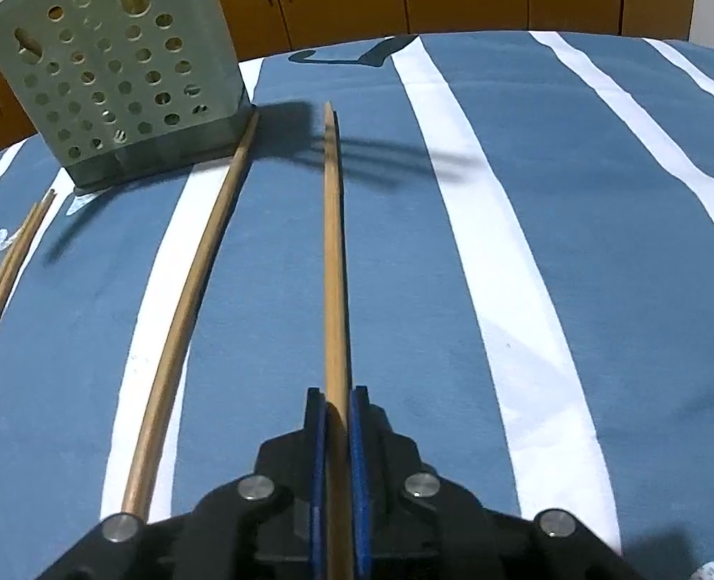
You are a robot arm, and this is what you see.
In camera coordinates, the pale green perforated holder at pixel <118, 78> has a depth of 193 mm.
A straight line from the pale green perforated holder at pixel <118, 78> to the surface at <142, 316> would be 134 mm long.
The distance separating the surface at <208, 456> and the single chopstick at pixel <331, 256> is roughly 89 mm.
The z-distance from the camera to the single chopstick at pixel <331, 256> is 173 mm.
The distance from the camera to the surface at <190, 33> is 182 mm.
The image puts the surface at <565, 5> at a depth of 1147 mm.
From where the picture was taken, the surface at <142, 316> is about 172 mm away.
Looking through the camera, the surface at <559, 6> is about 1151 mm away.
